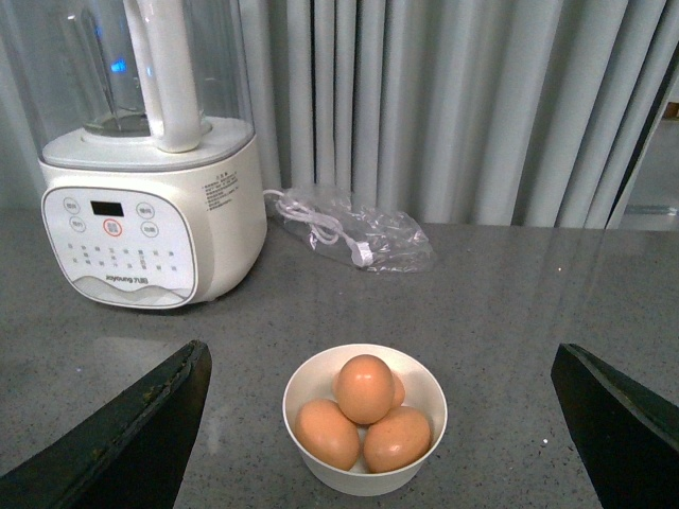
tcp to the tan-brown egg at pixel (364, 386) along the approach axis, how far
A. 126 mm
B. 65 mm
A
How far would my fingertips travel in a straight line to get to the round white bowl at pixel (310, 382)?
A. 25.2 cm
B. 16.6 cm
A
